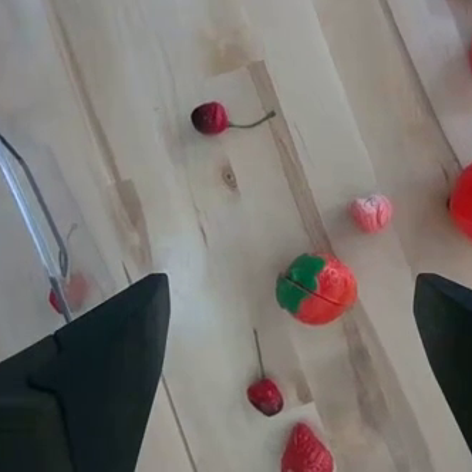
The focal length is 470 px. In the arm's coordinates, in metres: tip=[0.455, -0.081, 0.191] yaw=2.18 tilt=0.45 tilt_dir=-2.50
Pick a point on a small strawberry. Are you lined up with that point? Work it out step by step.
Small strawberry: at (319, 287)
Going straight down, the gripper lands at: (282, 271)
Error right in the picture ~ 0.020 m
Error up in the picture ~ -0.009 m
Picture right, in the arm's axes = (cos(yaw), sin(yaw)) = (cos(2.18), sin(2.18)) = (-0.572, 0.820)
Picture up, in the arm's axes = (-sin(yaw), cos(yaw)) = (-0.820, -0.572)
Move = error right * picture right + error up * picture up = 0.020 * (-0.572, 0.820) + (-0.009) * (-0.820, -0.572) = (-0.004, 0.022) m
Goal = tip + move = (0.455, -0.081) + (-0.004, 0.022) = (0.451, -0.059) m
Distance to move = sqrt((-0.004)**2 + 0.022**2) = 0.022 m
Lined up (within 0.02 m)? 0.022 >= 0.02, so no
